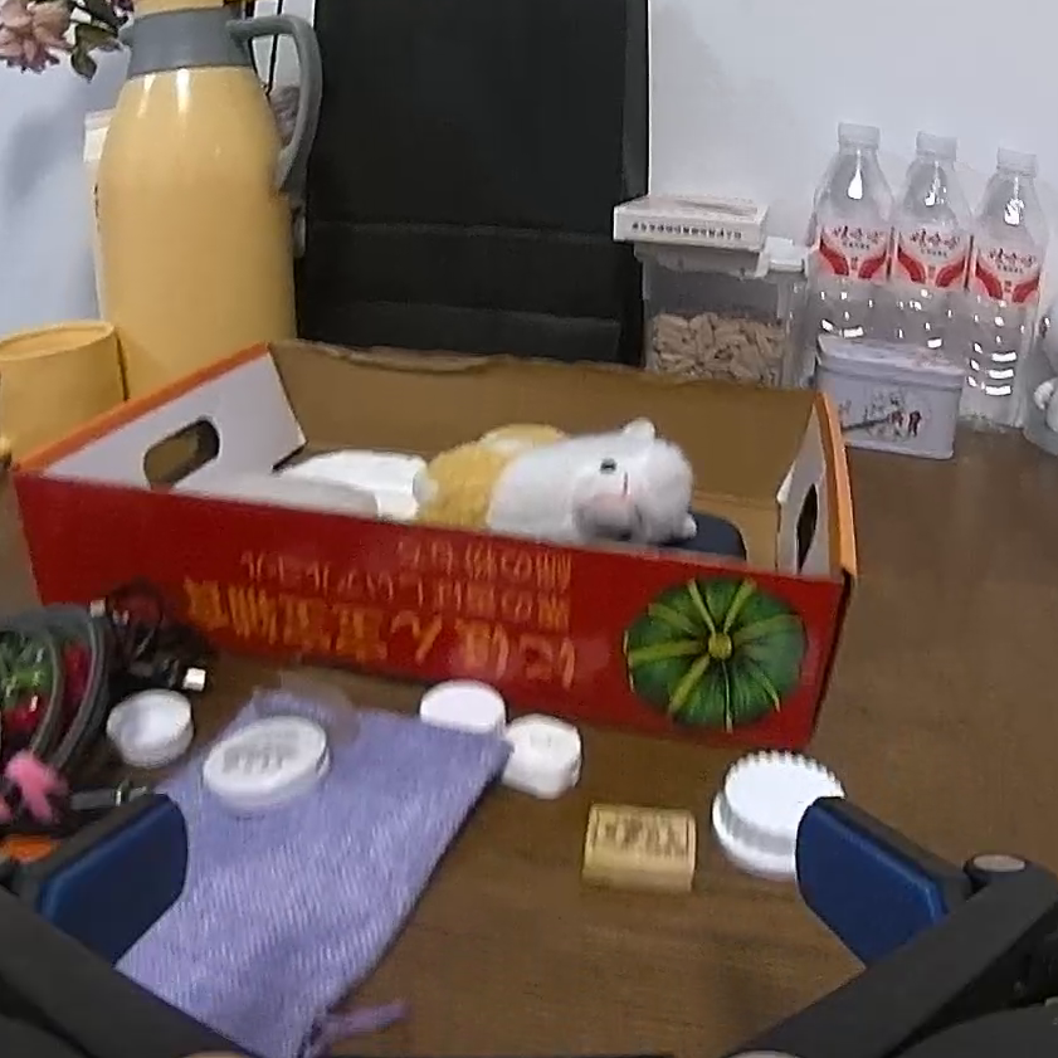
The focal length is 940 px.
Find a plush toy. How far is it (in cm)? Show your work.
Location: (525, 477)
Opposite edges: (417, 481), (692, 481)
Size in pixels = 692 − 417 = 275 px
Real size ≈ 11.6 cm
Distance = focal length × real size ÷ size in pixels = 940 × 11.6 ÷ 275 = 39.7 cm
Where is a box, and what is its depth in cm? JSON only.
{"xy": [671, 642], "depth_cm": 30.0}
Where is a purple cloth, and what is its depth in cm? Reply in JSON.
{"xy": [293, 903], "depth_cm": 23.9}
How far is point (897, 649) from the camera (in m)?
0.374
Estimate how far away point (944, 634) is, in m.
0.386
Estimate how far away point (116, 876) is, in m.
0.107
